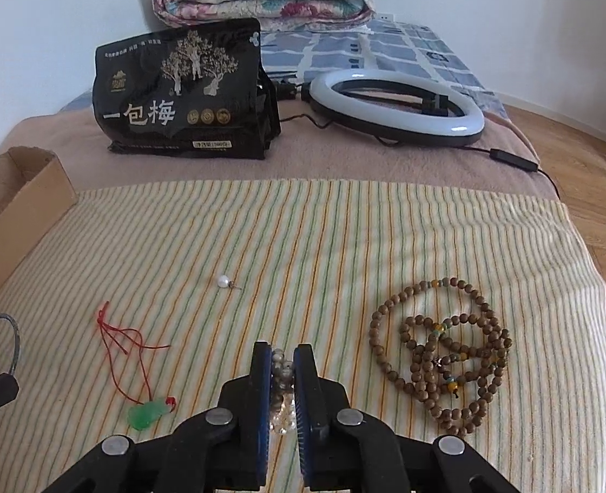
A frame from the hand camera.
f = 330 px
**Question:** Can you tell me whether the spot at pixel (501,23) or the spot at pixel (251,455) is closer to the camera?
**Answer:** the spot at pixel (251,455)

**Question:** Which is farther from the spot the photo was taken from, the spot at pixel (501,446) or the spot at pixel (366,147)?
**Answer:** the spot at pixel (366,147)

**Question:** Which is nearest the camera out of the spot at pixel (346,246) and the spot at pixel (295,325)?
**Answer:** the spot at pixel (295,325)

